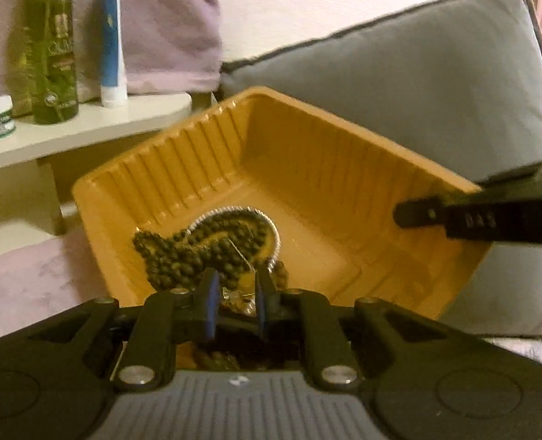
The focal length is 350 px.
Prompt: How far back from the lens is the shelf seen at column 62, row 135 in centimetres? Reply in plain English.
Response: The distance between the lens and the shelf seen at column 62, row 135 is 23.8 cm.

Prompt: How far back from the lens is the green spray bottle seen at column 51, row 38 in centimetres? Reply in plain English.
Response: The distance between the lens and the green spray bottle seen at column 51, row 38 is 21.5 cm.

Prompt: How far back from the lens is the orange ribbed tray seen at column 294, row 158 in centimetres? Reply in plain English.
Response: The distance between the lens and the orange ribbed tray seen at column 294, row 158 is 31.1 cm.

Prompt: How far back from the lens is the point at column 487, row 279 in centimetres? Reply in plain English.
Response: The distance between the lens and the point at column 487, row 279 is 27.2 cm.

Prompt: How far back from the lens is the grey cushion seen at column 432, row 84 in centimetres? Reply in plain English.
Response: The distance between the lens and the grey cushion seen at column 432, row 84 is 25.6 cm.

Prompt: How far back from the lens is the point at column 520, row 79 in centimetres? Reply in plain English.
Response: The distance between the lens and the point at column 520, row 79 is 22.9 cm.

